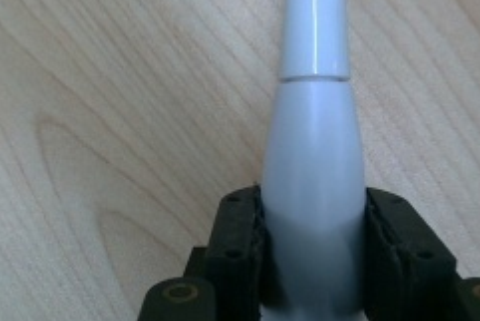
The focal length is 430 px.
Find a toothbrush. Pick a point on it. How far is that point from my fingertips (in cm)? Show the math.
Where the fingertips would meet: at (308, 220), depth: about 11.2 cm
Toothbrush: at (313, 182), depth: about 8.2 cm
Ahead = object depth - fingertip depth = 8.2 - 11.2 = -3.0 cm
Right of the fingertips: about -0.1 cm
Down from the fingertips: about -0.9 cm
Distance = sqrt(ahead^2 + right^2 + down^2) = sqrt((-3.0)^2 + (-0.1)^2 + (-0.9)^2) = 3.1 cm
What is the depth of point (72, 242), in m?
0.12
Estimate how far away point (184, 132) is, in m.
0.11
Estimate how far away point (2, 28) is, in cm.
11.1
